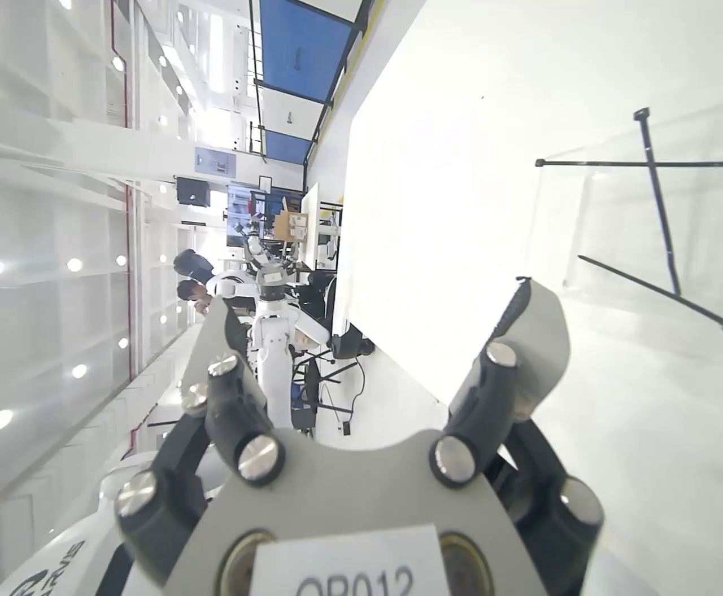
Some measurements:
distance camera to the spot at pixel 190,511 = 6.5 centimetres
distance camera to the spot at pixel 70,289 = 405.1 centimetres
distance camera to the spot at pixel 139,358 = 513.4 centimetres
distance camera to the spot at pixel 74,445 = 376.3 centimetres
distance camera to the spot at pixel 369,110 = 61.6 centimetres
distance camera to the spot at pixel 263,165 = 495.9 centimetres
